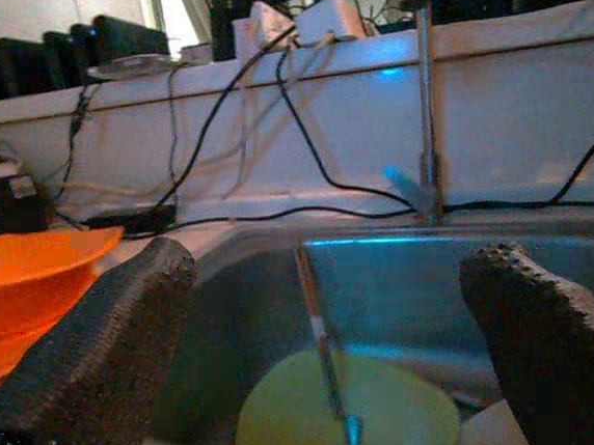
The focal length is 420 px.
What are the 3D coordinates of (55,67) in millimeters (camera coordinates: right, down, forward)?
(-449, -288, 779)

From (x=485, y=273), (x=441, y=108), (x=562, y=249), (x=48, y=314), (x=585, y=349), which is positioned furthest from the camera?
(x=441, y=108)

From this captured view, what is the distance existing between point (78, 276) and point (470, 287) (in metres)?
0.352

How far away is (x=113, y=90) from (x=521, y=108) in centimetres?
59.7

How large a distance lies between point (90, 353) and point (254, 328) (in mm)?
489

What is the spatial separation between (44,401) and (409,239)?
0.493 m

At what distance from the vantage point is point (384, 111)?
0.548 metres

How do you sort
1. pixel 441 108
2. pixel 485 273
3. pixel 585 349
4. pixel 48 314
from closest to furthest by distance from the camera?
1. pixel 585 349
2. pixel 485 273
3. pixel 48 314
4. pixel 441 108

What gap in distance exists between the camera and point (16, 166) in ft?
2.462

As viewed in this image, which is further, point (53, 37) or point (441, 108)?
point (53, 37)

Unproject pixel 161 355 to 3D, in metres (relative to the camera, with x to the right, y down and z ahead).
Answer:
(-0.026, 0.026, 0.080)

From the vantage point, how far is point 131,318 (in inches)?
2.74

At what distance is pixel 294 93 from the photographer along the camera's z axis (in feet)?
1.906

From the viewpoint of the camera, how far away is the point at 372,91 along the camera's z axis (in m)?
0.548

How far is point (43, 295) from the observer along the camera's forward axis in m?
0.343

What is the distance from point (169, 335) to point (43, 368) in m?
0.029

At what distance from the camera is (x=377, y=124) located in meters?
0.556

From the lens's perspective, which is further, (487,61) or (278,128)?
(278,128)

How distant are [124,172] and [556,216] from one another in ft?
2.149

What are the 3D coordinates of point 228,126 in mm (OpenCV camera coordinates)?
(-101, -143, 622)

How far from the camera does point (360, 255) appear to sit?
1.757 feet

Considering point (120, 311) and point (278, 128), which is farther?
point (278, 128)

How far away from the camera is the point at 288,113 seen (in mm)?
589
